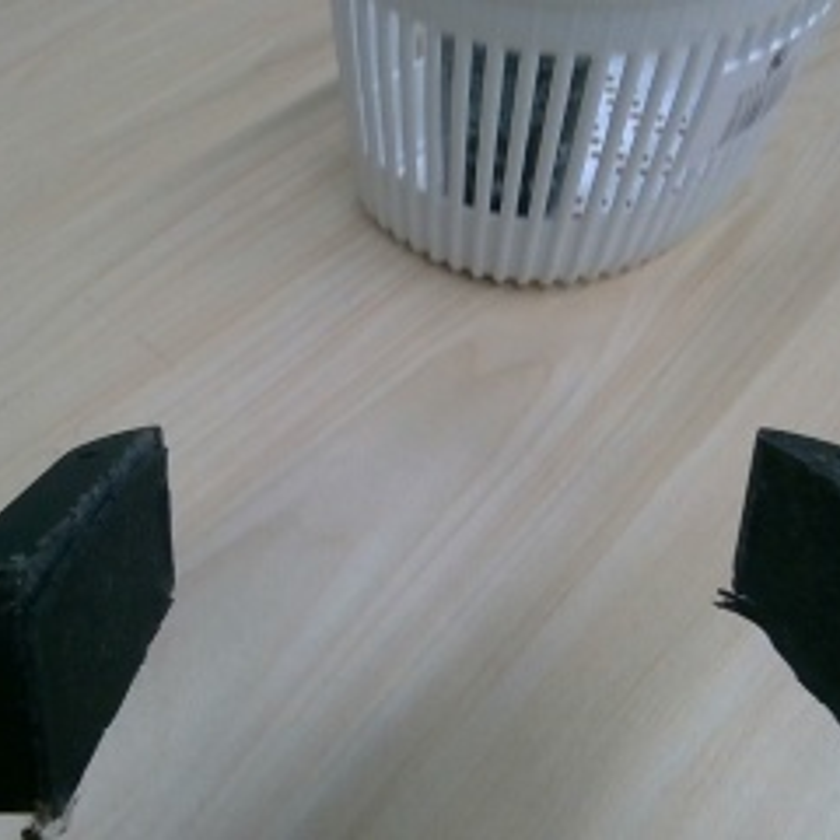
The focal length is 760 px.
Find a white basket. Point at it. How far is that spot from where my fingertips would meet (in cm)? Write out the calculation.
Where the fingertips would meet: at (453, 470), depth ≈ 11.4 cm
White basket: at (561, 117), depth ≈ 18.7 cm
Forward = object depth − fingertip depth = 18.7 − 11.4 = 7.3 cm
Right of the fingertips ≈ 3.3 cm
Down from the fingertips ≈ -8.2 cm
Distance = √(forward² + right² + down²) = √(7.3² + 3.3² + (-8.2)²) = 11.5 cm
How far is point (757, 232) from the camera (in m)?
0.259
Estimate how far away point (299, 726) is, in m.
0.172
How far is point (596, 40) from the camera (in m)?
0.168
